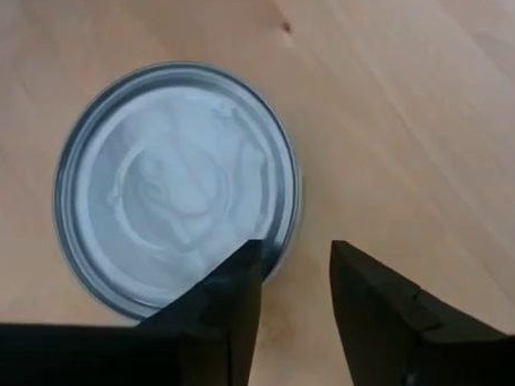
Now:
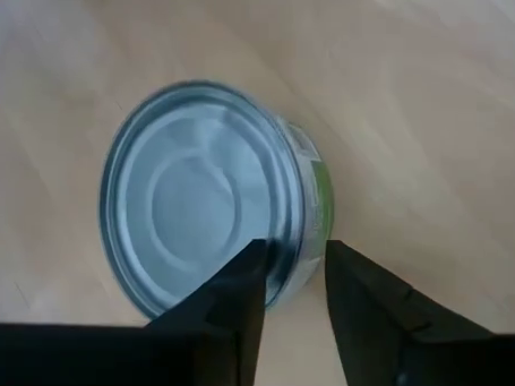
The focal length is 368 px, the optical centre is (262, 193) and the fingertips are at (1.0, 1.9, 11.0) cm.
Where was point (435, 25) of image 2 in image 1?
[326, 75]
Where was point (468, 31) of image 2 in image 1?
[349, 86]
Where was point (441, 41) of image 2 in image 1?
[330, 89]
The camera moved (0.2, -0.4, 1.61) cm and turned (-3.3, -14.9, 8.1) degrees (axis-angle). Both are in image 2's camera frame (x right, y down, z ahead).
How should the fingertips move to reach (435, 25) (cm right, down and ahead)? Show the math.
Same point in image 1: (326, 75)
Lens distortion: small, but the point shifts too little to triangulate reliably
Depth ≈ 10.9 cm
Right of the camera = (x − centre x) × depth / focal length = (435 − 262) × 10.9 / 368 = 5.1 cm
Down from the camera = (y − centre y) × depth / focal length = (25 − 193) × 10.9 / 368 = -5.0 cm
Offset = (right, down, depth) − fingertips = (5.1, -5.0, 10.9) − (1.0, 1.9, 11.0) = (4.1, -6.9, -0.1) cm
Between the fingers? no
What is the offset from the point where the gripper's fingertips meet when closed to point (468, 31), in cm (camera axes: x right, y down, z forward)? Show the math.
Same point in image 1: (349, 86)
Lens distortion: too large to triangulate
Depth ≈ 10.5 cm
Right of the camera = (x − centre x) × depth / focal length = (468 − 262) × 10.5 / 368 = 5.9 cm
Down from the camera = (y − centre y) × depth / focal length = (31 − 193) × 10.5 / 368 = -4.6 cm
Offset = (right, down, depth) − fingertips = (5.9, -4.6, 10.5) − (1.0, 1.9, 11.0) = (4.9, -6.5, -0.5) cm
Between the fingers? no
